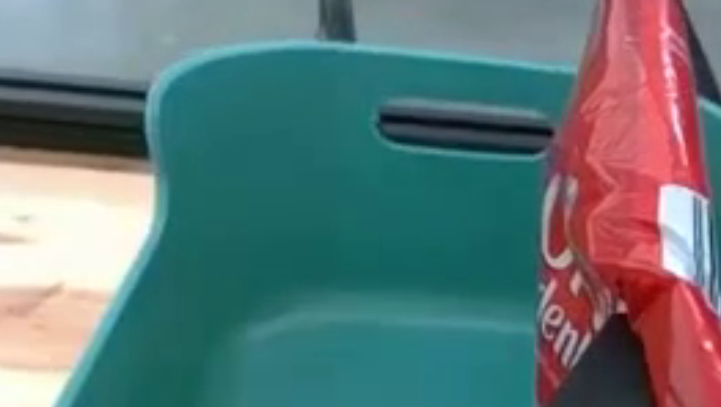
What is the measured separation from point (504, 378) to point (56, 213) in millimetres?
154

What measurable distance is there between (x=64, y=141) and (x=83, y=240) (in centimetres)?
5.1

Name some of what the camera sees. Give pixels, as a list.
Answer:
- upright red bag (642,298)

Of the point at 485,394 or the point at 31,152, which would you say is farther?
the point at 31,152

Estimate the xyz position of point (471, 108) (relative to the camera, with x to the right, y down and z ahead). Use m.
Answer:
(0.029, -0.024, 0.231)

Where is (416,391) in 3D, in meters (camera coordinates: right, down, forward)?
(0.016, 0.051, 0.243)

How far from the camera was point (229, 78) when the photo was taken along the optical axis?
8.86 inches

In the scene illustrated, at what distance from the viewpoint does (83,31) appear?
2264mm

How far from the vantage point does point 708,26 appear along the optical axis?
2.395 meters

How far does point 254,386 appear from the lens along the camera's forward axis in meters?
0.246

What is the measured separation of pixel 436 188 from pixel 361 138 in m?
0.024

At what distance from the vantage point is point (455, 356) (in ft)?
0.822

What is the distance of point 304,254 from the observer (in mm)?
252

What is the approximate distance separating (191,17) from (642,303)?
2333mm

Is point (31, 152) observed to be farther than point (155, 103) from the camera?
Yes

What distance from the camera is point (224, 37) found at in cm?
226.1

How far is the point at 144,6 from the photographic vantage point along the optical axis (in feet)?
7.754

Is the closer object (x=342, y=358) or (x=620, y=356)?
(x=620, y=356)
